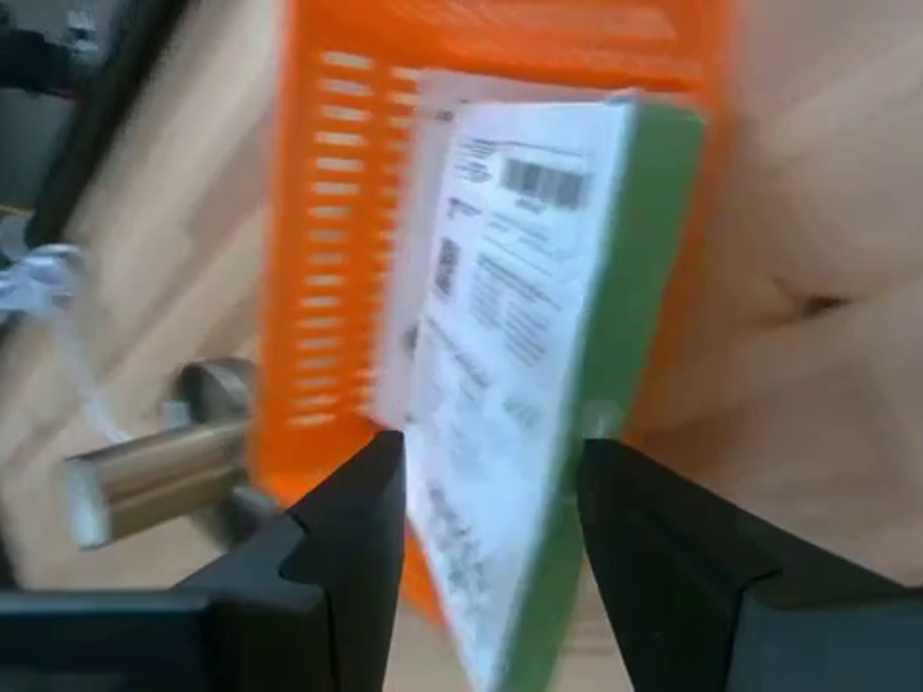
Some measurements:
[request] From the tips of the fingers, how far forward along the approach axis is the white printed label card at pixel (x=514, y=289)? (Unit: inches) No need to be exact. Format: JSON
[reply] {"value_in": 1}
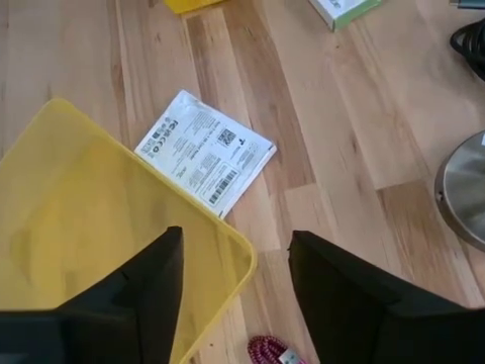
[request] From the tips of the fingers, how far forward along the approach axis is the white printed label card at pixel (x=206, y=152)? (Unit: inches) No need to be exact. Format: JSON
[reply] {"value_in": 8}
